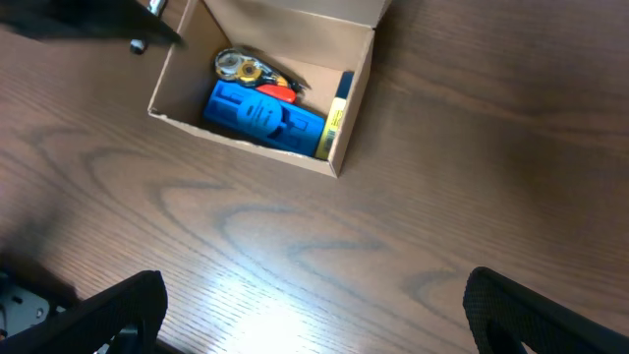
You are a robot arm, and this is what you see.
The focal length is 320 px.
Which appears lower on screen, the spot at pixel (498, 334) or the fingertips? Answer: the spot at pixel (498, 334)
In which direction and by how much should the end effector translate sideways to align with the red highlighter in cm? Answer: left by 4 cm
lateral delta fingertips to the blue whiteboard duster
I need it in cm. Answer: left by 8 cm
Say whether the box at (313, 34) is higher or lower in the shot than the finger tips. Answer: higher
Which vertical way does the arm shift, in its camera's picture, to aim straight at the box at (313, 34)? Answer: up
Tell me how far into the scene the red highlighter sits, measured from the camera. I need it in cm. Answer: 38 cm
